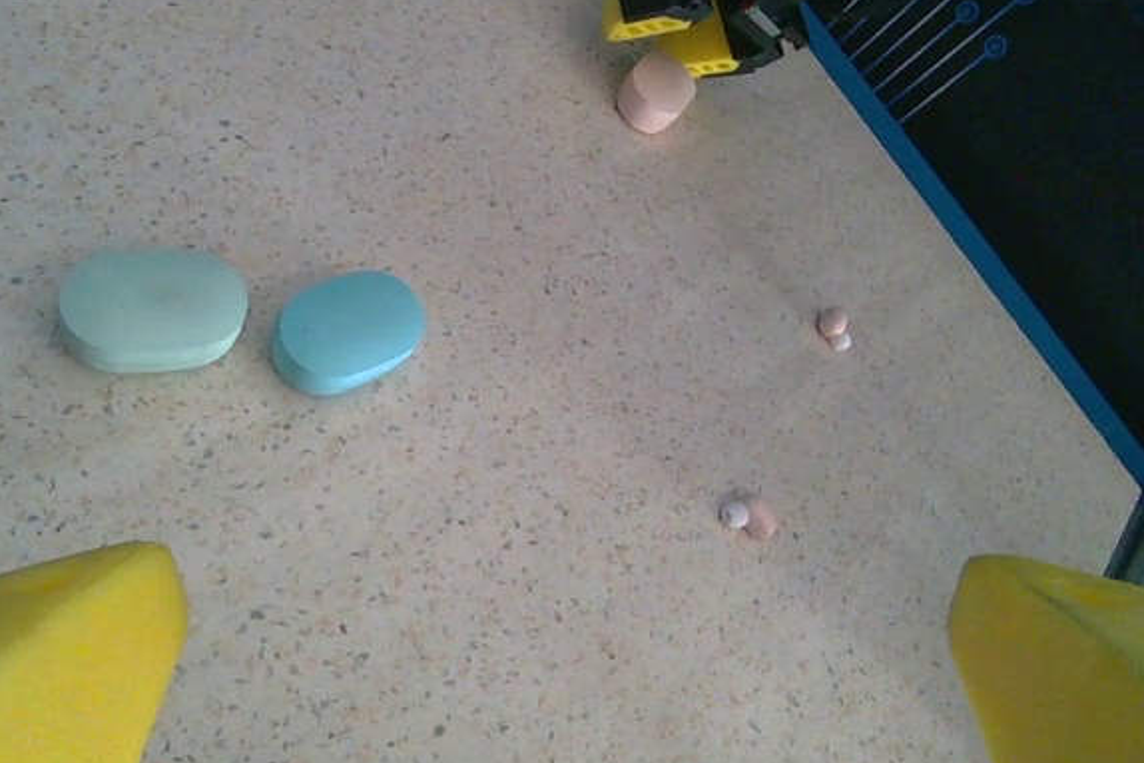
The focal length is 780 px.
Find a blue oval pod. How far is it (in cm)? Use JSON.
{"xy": [349, 331], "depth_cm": 29.5}
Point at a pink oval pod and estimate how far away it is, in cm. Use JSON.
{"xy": [654, 94], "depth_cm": 46.7}
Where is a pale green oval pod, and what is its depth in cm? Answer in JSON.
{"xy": [150, 311], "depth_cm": 26.2}
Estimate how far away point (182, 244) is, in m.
0.305
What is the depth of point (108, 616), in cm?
8.0
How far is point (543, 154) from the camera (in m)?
0.431
